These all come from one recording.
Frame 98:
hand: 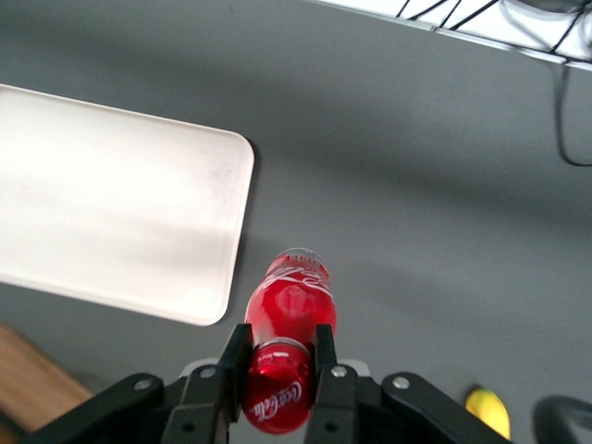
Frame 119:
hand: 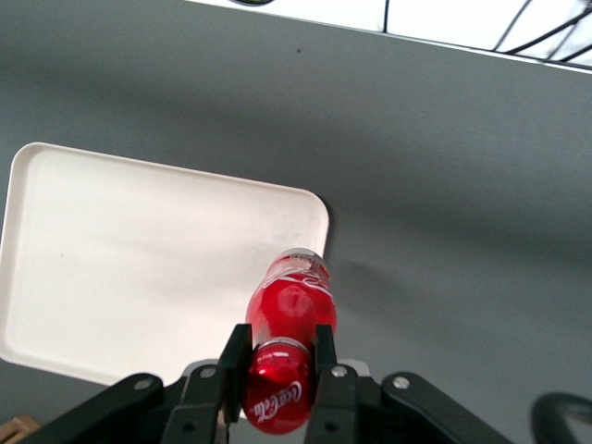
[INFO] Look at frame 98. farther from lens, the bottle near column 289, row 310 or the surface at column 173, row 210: the surface at column 173, row 210
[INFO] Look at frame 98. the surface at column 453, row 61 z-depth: 44.4cm
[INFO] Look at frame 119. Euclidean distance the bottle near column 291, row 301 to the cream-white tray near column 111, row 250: 33.0cm
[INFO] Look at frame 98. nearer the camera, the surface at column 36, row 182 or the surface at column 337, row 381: the surface at column 337, row 381
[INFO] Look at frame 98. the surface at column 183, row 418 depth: 8.1cm
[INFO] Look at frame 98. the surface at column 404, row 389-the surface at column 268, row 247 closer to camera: the surface at column 404, row 389
